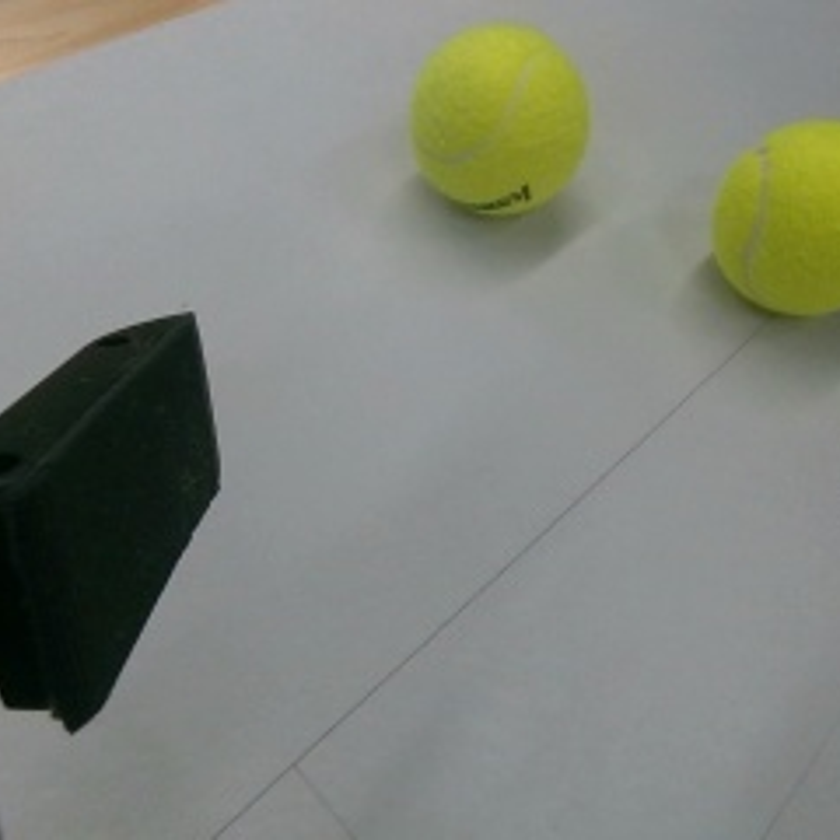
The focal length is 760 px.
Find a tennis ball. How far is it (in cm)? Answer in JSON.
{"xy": [817, 201], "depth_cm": 23.8}
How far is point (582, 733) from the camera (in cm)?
19.3
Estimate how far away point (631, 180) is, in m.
0.323
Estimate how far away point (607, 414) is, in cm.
25.2
